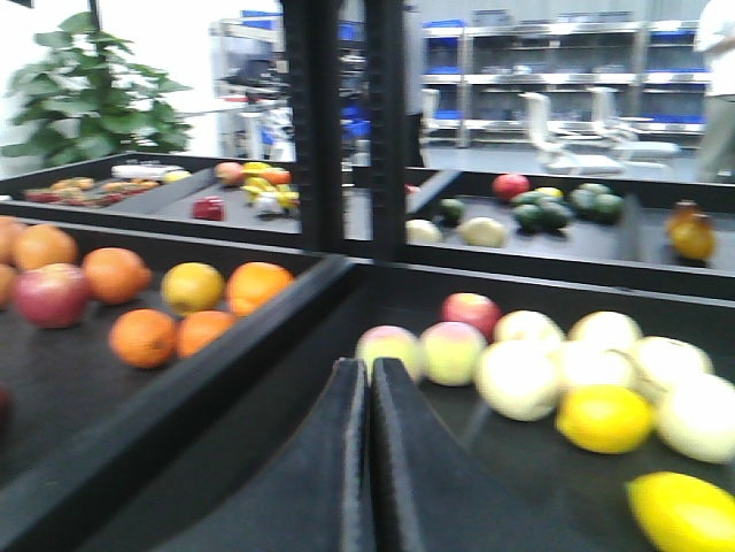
If the lemon tows the orange at (141, 339) behind it, which way is the pair heading in the image, right or left? Format: JSON
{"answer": "right"}

Counting pixel columns from the left edge, does the lemon come after the middle column? Format: JSON
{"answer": "yes"}

Relative to the plant, is steering to the right a move away from or toward it? Format: JSON
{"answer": "away from"}

If the orange at (141, 339) were nudged toward the picture's centre line, which way would it travel, left or right? Format: JSON
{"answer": "right"}

Is there more horizontal room between the plant and the left edge of the photo than between it and the right edge? Format: JSON
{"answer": "no"}

If this photo were cut into a left photo and a right photo, which one, right or left, would the pinkish-red apple mostly fit into? Format: JSON
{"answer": "left"}

